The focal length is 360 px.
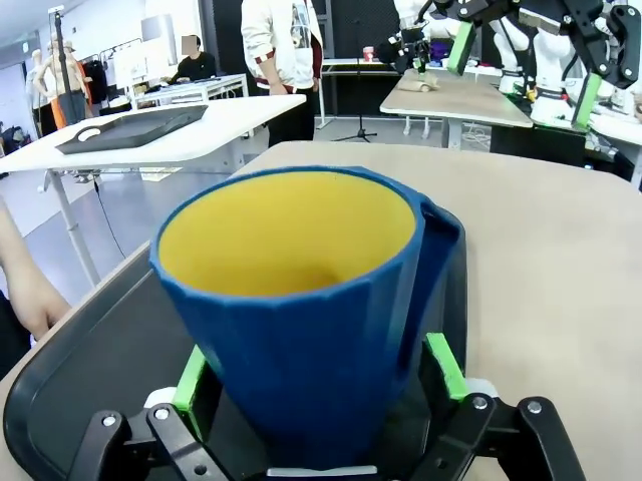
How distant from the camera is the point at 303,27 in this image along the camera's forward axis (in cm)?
162.3

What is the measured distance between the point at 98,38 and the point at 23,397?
254.38 inches

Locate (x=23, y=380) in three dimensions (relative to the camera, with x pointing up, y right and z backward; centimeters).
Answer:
(-9.1, -20.2, -17.4)

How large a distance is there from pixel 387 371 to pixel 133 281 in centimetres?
24.6

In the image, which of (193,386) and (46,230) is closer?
(193,386)

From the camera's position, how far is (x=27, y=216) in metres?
2.73

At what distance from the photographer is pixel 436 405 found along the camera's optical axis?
11.2cm

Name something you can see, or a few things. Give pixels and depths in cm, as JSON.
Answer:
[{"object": "blue mug", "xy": [300, 321], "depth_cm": 7.7}]

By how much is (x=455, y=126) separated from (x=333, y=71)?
9.245 feet

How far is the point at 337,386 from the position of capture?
0.10 metres

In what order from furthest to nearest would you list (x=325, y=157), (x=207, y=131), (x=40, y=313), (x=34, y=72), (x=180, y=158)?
(x=34, y=72) → (x=207, y=131) → (x=180, y=158) → (x=325, y=157) → (x=40, y=313)

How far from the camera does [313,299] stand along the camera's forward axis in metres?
0.07

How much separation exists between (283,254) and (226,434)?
10.2 cm

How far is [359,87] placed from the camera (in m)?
3.77

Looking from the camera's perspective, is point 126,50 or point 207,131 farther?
point 126,50

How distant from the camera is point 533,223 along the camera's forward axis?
0.32m

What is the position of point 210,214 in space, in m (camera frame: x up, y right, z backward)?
(0.011, -0.039, -0.123)

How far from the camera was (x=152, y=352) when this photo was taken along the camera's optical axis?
0.21m
